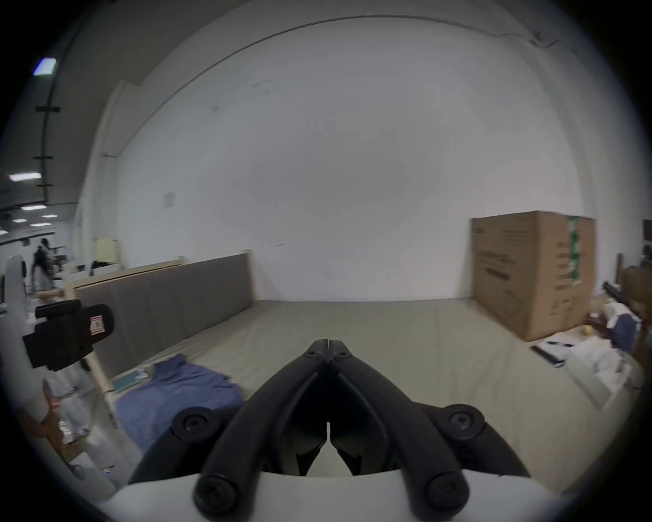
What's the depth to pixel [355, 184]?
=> about 1.111 meters
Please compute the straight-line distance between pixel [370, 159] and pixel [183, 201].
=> about 1.718 meters
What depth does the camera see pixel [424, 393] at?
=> about 0.383 meters
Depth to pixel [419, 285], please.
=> about 1.091 meters
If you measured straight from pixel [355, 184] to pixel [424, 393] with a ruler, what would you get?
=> about 1.093 meters
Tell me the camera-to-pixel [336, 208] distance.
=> about 1.161 meters
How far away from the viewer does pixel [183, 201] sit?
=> about 1.490 meters
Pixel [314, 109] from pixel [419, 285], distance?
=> about 1.390 meters
